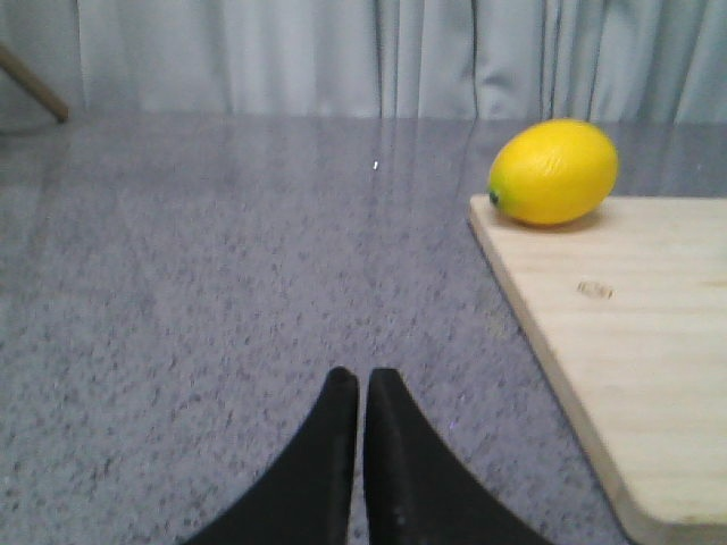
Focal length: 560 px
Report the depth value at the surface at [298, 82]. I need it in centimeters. 70.5 centimeters
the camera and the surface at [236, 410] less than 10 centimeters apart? no
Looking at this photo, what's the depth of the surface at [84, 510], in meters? 0.192 meters
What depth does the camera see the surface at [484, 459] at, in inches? 8.5 inches
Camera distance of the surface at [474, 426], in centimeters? 23.1 centimeters
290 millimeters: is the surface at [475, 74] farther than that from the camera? yes
